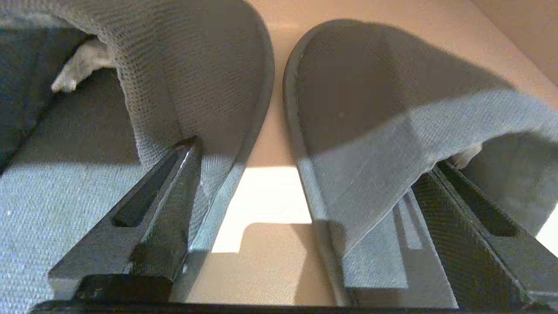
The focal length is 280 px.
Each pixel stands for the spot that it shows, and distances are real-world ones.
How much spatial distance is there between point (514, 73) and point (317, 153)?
11.40 inches

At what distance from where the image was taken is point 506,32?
33.8 centimetres

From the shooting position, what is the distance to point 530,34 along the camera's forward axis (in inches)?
12.41

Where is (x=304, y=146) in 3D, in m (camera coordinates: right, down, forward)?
(0.013, -0.008, 0.150)

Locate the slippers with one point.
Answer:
(357, 131)

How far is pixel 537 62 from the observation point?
0.31m

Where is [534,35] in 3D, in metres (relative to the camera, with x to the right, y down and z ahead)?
(0.283, -0.139, 0.312)

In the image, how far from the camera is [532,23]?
314mm

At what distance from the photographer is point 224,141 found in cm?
13.3

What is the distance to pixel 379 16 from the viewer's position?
30.0 cm

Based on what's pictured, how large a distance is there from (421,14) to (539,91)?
0.15 m

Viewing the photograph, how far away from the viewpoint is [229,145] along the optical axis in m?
0.14

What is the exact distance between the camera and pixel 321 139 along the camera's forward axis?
0.458 feet
